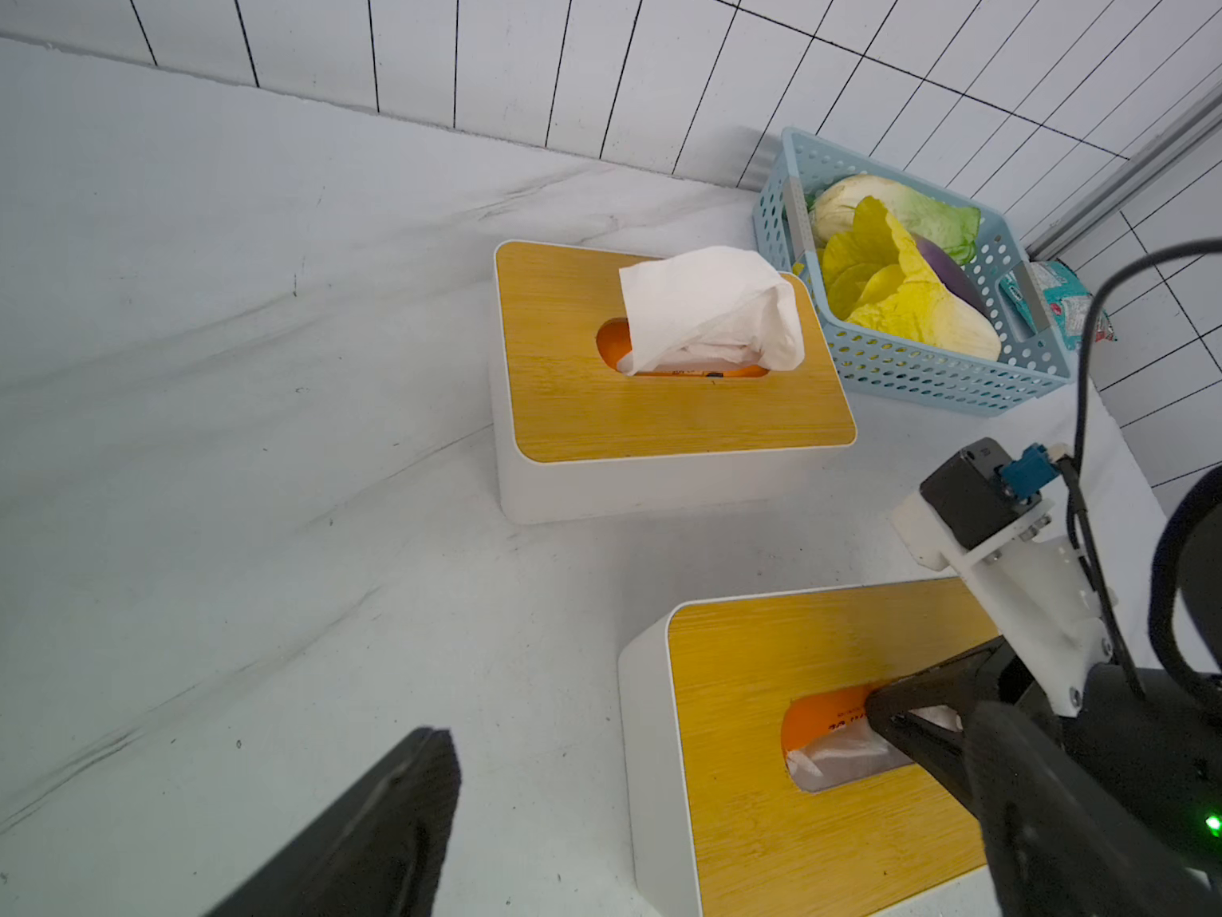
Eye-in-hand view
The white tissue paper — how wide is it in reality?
2.7 in
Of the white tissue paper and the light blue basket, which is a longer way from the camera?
the light blue basket
